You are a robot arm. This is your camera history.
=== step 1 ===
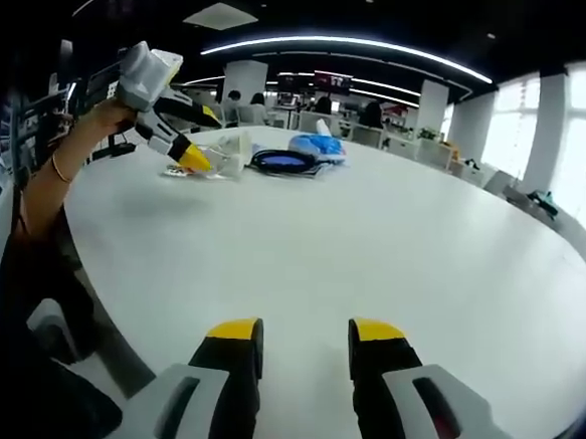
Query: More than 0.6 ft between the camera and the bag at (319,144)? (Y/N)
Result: Y
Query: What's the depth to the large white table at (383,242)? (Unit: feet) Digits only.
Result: 0.8
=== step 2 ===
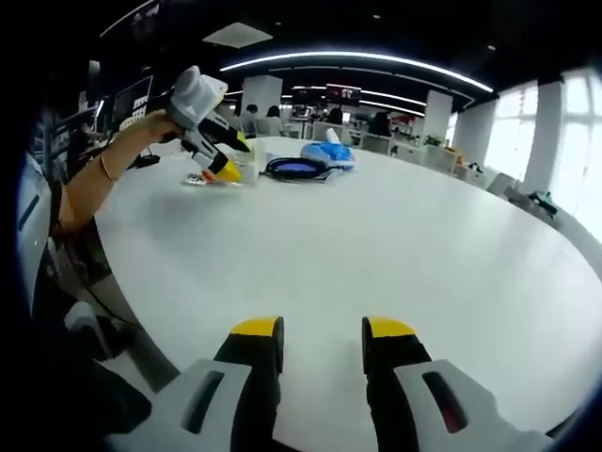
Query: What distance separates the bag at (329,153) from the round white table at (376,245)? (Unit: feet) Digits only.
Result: 1.0
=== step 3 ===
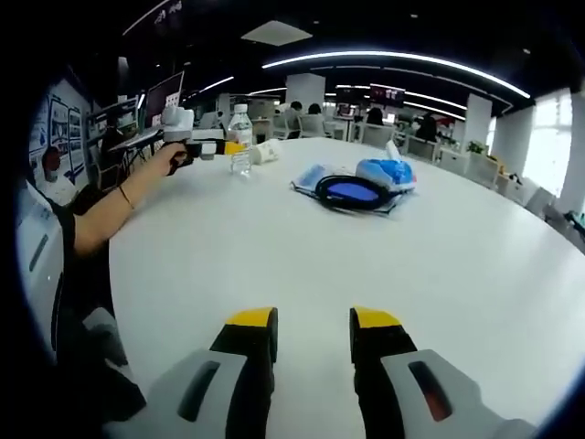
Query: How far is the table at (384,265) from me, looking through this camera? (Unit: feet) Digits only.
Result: 0.7
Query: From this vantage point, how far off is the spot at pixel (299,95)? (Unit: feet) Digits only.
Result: 15.0
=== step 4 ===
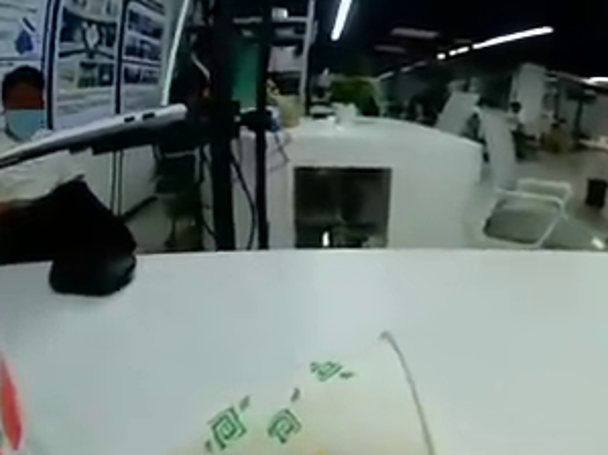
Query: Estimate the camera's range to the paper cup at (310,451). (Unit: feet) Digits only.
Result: 0.4
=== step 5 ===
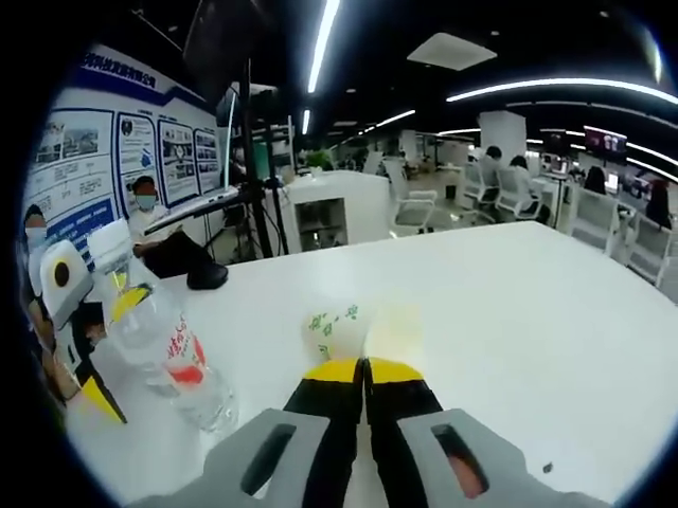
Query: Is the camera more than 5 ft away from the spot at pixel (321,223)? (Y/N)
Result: Y
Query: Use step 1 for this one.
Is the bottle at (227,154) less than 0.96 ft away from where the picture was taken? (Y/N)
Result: N
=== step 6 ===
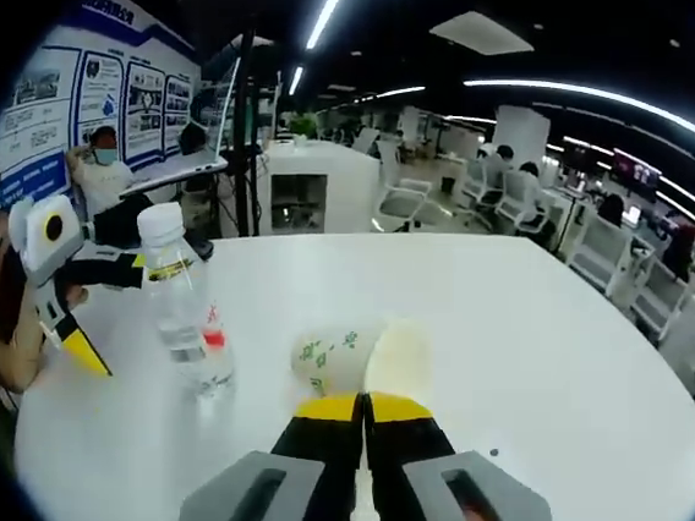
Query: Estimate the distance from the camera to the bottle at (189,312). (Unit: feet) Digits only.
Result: 0.5
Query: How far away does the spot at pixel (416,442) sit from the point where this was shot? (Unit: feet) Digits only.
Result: 0.2
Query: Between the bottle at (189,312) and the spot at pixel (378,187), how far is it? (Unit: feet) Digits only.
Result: 6.6
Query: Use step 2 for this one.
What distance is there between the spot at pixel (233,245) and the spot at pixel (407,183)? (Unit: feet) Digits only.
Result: 1.7
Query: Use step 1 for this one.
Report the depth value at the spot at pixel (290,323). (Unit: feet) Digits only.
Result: 0.5
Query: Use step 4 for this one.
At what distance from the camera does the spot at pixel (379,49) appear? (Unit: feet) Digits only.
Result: 16.0
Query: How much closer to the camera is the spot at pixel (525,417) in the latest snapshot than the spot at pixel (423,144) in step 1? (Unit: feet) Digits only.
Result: 7.7
